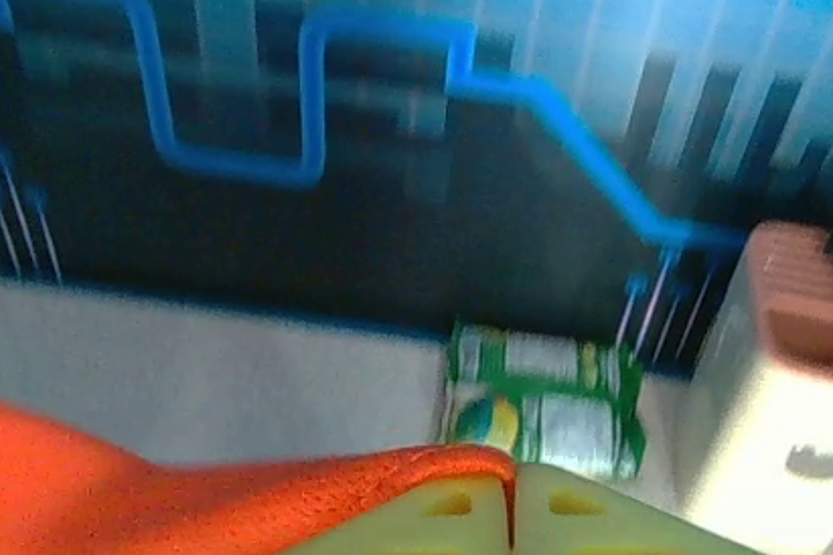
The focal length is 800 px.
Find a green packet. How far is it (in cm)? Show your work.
Position in the image: (540, 398)
Edge pixels: (446, 390), (639, 416)
Span in pixels = sqrt((639 - 446)**2 + (416 - 390)**2) = 195 px
Actual span ~ 15.6 cm
Distance = focal length * actual span / span in pixels = 800 * 15.6 / 195 = 64.0 cm
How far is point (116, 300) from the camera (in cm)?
68.4
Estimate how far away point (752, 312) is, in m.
0.493
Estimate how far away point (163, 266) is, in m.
0.683
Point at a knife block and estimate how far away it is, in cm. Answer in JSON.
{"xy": [823, 408], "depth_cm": 47.0}
